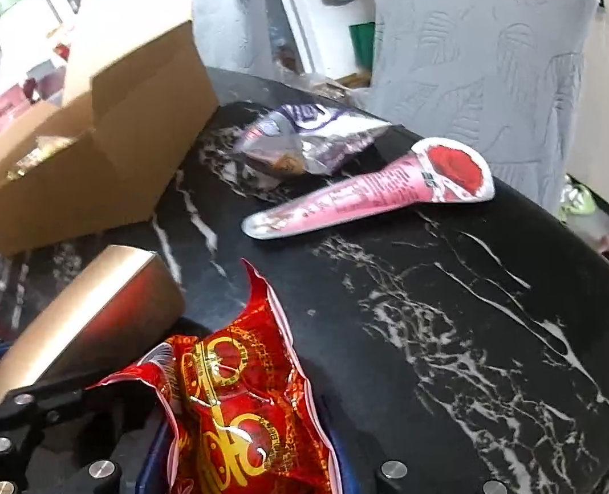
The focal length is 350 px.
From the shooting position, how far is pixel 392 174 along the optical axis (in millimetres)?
210

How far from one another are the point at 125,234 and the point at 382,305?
202 mm

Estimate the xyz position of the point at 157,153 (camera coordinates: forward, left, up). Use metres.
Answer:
(0.275, 0.121, 0.084)

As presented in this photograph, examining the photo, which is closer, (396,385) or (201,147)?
(396,385)

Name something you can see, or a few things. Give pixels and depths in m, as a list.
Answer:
- crumpled red snack bag [245,402]: 0.095 m

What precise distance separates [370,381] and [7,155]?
462mm

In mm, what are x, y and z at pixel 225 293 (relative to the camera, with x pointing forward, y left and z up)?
(181, 42, -25)

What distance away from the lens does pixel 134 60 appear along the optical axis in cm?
22.8

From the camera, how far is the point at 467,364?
128 mm

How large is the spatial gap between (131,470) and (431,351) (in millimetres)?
120

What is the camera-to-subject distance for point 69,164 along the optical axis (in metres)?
0.210

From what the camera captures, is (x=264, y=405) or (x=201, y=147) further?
(x=201, y=147)

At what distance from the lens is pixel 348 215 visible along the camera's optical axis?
19.5 cm

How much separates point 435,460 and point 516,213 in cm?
14.8

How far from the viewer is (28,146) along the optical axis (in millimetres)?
343

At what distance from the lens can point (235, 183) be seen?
0.260 metres

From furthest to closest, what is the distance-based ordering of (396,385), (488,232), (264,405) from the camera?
1. (488,232)
2. (396,385)
3. (264,405)

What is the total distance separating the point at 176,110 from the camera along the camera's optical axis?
307 mm
